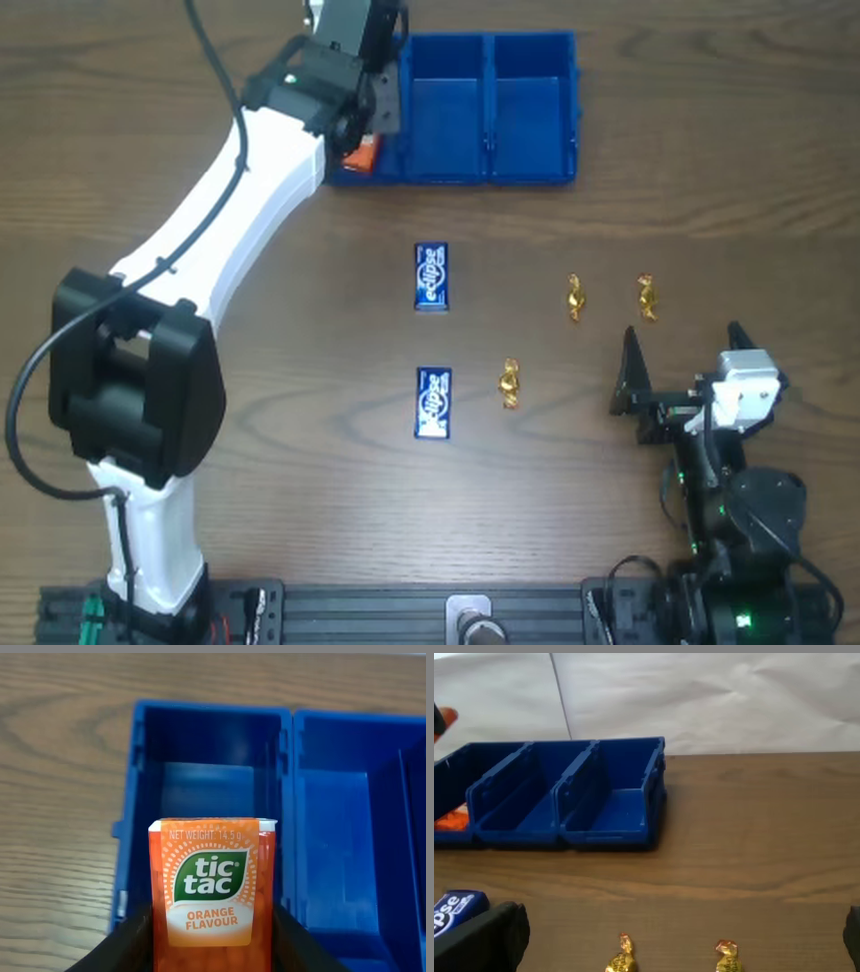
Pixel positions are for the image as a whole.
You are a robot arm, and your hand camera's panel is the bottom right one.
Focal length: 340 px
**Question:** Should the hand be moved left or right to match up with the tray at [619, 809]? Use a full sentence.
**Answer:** To center on the tray at [619, 809], the arm must translate left.

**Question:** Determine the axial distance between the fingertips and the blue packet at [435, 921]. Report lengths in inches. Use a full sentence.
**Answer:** The fingertips would draw level with the blue packet at [435, 921] after a forward move of 5 inches.

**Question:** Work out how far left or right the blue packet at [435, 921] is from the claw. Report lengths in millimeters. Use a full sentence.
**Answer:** With respect to the gripper tips, the lateral displacement of the blue packet at [435, 921] is 217 millimeters to the left.

